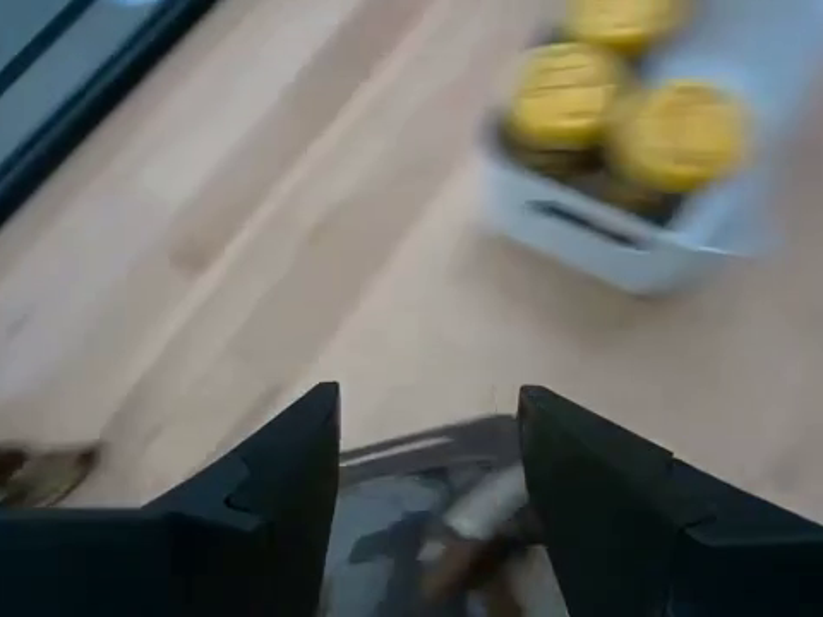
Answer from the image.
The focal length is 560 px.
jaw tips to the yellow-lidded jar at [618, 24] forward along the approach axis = 18 cm
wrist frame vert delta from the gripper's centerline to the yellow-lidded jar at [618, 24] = up: 9 cm
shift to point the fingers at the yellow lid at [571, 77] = right: 8 cm / up: 7 cm
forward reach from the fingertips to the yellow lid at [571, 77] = 17 cm
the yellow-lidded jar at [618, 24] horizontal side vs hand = right
